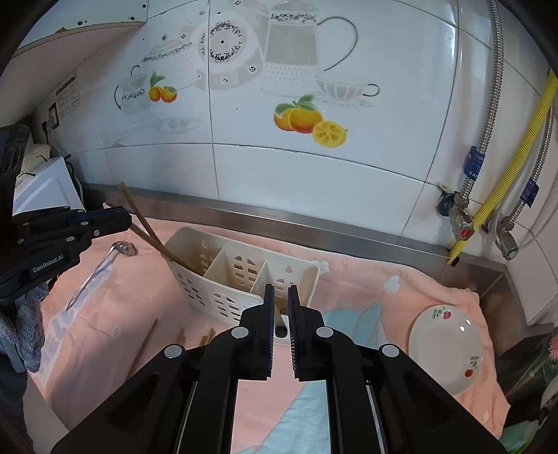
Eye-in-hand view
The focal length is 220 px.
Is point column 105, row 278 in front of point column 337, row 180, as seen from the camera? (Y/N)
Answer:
N.
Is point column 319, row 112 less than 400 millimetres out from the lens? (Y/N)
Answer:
Y.
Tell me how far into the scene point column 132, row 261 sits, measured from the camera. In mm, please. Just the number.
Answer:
392
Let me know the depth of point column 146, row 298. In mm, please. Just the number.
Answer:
341
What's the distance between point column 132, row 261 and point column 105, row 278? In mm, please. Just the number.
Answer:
78
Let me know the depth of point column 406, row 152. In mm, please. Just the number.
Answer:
237
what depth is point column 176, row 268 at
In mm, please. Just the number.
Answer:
246
